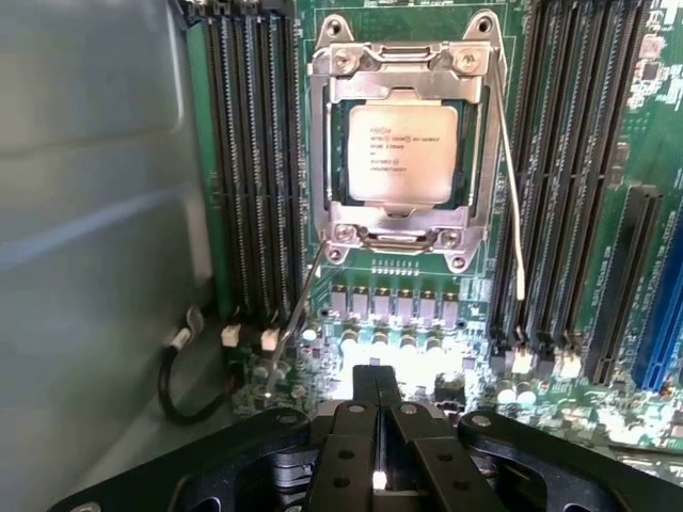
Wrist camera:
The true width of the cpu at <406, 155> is 4 centimeters.
